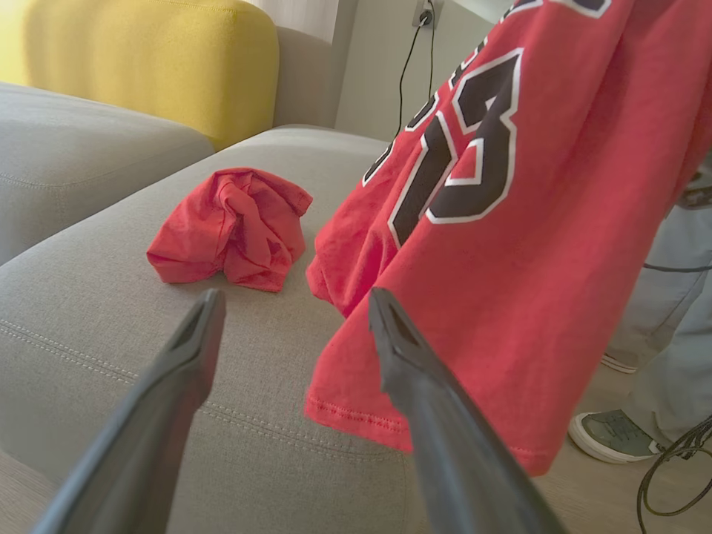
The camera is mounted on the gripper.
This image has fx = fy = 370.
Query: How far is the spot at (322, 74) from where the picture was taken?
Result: ~1150 mm
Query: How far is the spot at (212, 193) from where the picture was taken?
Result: ~337 mm
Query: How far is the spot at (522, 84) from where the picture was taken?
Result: ~148 mm
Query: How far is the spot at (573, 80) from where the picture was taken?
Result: ~147 mm
